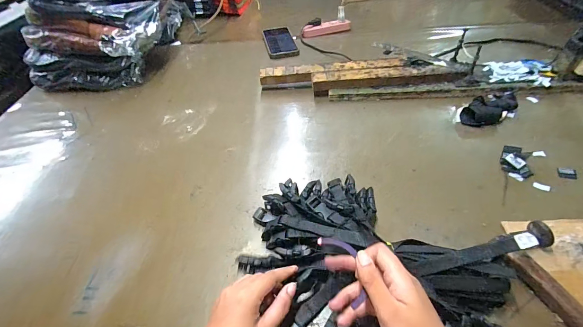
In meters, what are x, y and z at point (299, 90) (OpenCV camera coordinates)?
(0.017, -0.167, 0.689)

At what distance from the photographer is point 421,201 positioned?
456 mm

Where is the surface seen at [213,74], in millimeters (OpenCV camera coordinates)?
(-309, -355, 1204)

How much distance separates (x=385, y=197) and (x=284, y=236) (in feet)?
0.574

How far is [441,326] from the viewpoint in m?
0.259

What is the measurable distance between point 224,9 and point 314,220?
36.57 inches

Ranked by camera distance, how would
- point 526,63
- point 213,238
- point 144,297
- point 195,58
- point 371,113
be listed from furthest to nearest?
point 195,58
point 526,63
point 371,113
point 213,238
point 144,297

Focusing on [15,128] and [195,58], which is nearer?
[15,128]

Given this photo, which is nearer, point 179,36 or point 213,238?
point 213,238

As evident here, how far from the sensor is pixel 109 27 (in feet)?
2.157

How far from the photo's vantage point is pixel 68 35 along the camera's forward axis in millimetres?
678

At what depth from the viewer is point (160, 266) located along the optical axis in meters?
0.403

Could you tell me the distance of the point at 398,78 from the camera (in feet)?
2.078

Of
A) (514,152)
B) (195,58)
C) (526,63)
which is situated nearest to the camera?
(514,152)

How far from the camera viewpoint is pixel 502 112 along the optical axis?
567 millimetres

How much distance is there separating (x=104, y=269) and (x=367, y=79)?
22.45 inches

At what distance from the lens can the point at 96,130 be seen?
73.8 cm

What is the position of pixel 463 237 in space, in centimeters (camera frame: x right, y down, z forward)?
(23.2, 10.0, 40.8)

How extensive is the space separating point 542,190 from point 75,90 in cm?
98.5

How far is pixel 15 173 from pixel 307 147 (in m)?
0.590

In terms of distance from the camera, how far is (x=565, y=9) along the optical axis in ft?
3.025

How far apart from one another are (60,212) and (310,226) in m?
0.647

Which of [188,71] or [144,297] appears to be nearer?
[144,297]
